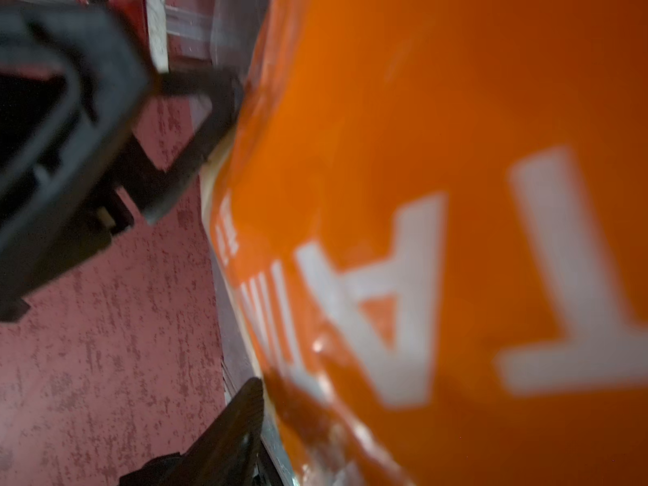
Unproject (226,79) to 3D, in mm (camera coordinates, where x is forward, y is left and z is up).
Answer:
(111, 39, 62)

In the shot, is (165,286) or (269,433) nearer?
(269,433)

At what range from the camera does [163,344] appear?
0.601 meters

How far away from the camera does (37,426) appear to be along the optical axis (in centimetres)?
51.0

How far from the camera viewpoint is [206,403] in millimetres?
634

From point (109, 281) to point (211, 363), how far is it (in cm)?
26.0

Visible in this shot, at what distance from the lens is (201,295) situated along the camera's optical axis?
63.8 centimetres

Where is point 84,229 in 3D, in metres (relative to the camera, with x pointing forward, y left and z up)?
(0.112, 0.093, 0.005)

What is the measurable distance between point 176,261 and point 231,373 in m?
0.261

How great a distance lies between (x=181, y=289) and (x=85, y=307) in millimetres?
157

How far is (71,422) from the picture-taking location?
1.737ft

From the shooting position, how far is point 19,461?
0.498 metres

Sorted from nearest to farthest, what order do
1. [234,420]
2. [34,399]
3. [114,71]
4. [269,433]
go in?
[114,71] < [234,420] < [269,433] < [34,399]

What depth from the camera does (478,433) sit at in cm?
6.0

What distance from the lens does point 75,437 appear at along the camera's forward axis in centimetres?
53.1

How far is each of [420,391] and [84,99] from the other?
3.68 inches

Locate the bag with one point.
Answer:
(502,169)

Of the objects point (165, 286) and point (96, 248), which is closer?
point (96, 248)
